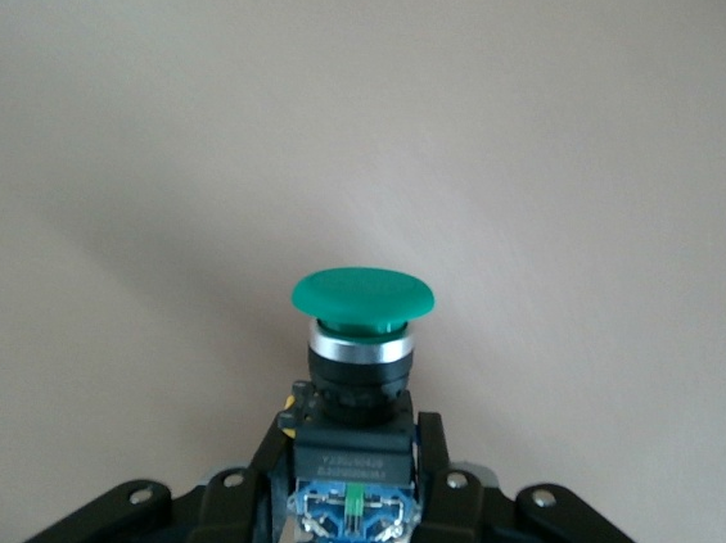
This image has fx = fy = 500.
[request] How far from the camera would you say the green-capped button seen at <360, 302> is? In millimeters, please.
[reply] 128 mm
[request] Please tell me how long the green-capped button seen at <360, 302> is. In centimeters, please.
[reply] 3.7 cm
